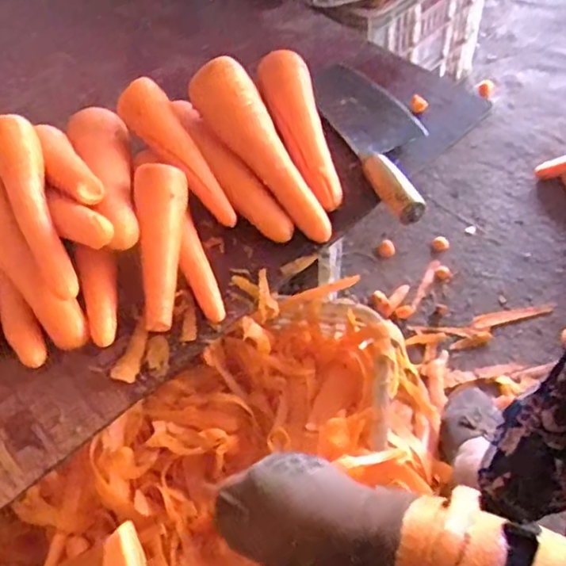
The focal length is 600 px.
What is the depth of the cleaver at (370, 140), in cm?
65.9
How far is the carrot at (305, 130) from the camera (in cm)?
65.0
